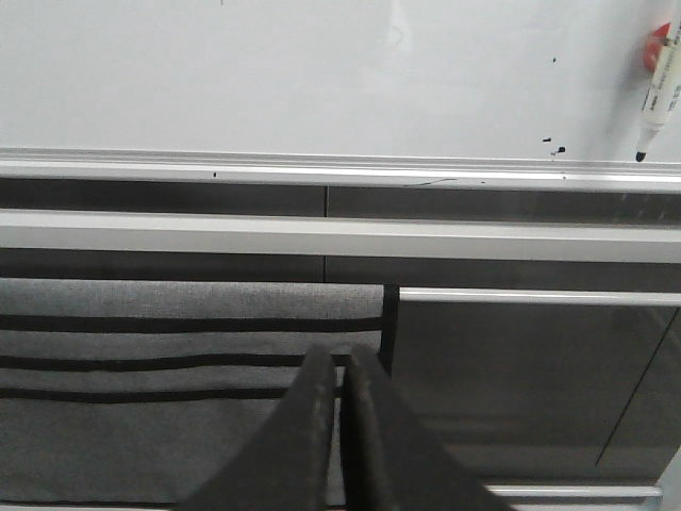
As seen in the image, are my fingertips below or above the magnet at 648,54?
Below.

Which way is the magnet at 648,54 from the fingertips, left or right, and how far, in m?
0.17m to the right.

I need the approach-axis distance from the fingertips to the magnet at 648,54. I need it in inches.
8in.

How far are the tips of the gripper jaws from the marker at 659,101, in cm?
26cm.

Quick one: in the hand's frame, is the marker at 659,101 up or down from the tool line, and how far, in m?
0.04m up.

